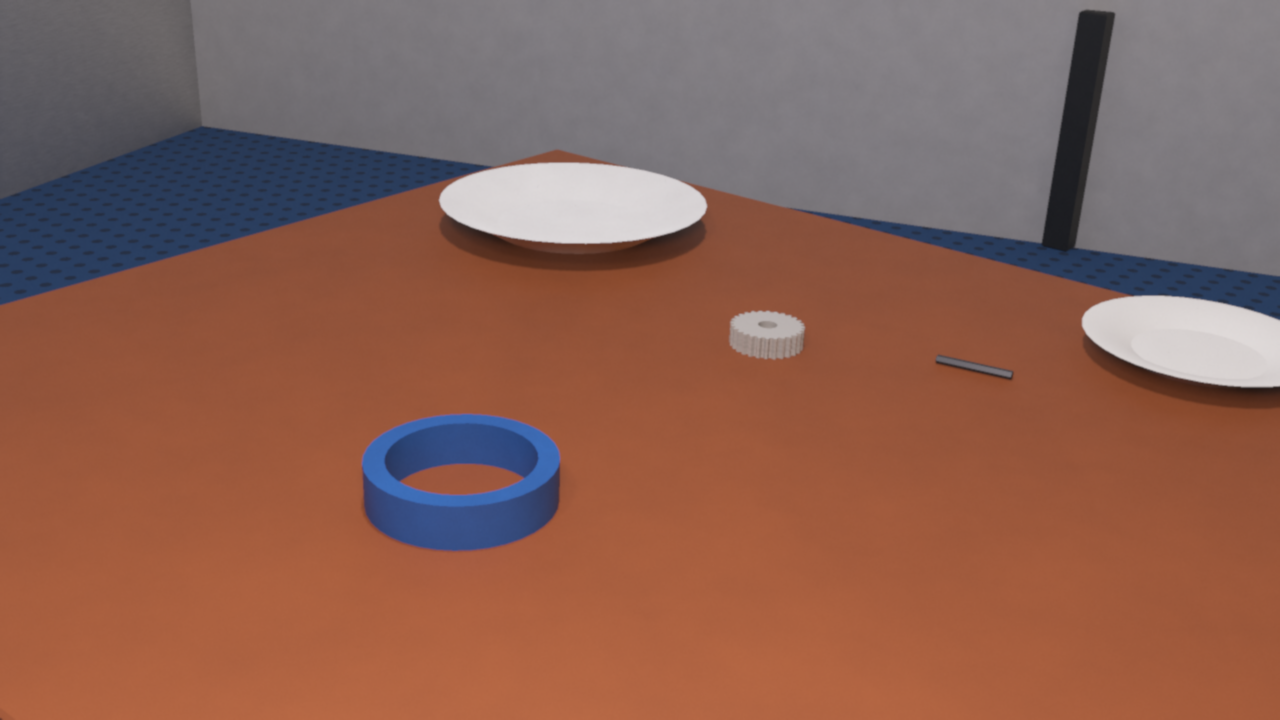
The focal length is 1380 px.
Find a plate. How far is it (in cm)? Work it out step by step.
Position in the image: (573, 206)
Edge pixels: (443, 208), (705, 208)
Size in pixels = 705 − 443 = 262 px
Actual size ≈ 20.4 cm
Depth = focal length × actual size ÷ size in pixels = 1380 × 20.4 ÷ 262 = 107.5 cm
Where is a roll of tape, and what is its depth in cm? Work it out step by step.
Position in the image: (461, 513)
Edge pixels: (363, 482), (559, 482)
Size in pixels = 559 − 363 = 196 px
Actual size ≈ 9.4 cm
Depth = focal length × actual size ÷ size in pixels = 1380 × 9.4 ÷ 196 = 66.2 cm
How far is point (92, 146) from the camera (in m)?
3.483
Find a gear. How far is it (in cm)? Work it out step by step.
Position in the image: (767, 334)
Edge pixels: (730, 332), (803, 337)
Size in pixels = √((803 − 730)² + (337 − 332)²) = 73 px
Actual size ≈ 4.6 cm
Depth = focal length × actual size ÷ size in pixels = 1380 × 4.6 ÷ 73 = 87.0 cm
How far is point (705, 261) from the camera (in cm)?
103.6
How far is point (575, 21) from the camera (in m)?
3.393
